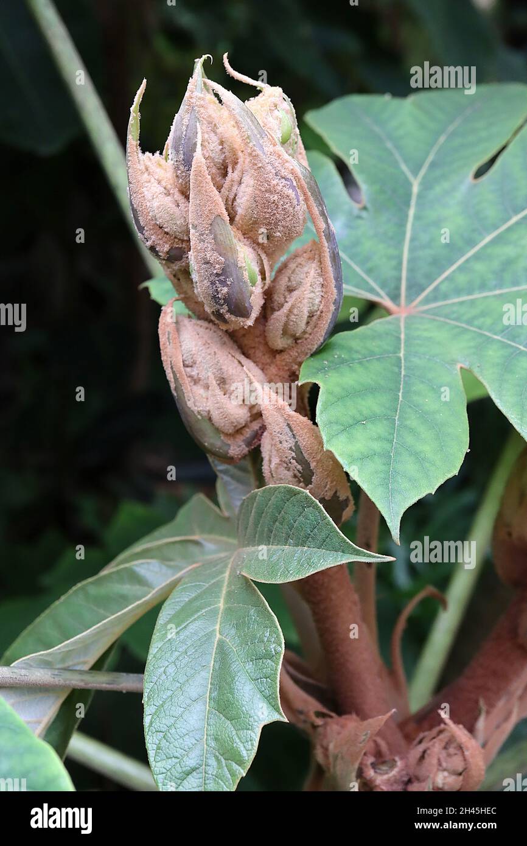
camera depth of point (x=146, y=190):
42.9 centimetres
viewer distance to the tetrapanax plant at pixel (x=260, y=352):
45.3 centimetres
distance camera to the fuzzy brown stem at pixel (x=348, y=649):
49.0 centimetres
camera range to the green palmate leaf at pixel (x=230, y=642):
42.3 centimetres
distance from camera to the brown woolly bud scale at pixel (x=220, y=256):
41.9 centimetres
the unfurling leaf at pixel (x=302, y=459) camera range:
43.8 centimetres
viewer distance to point (x=191, y=119):
42.3 centimetres
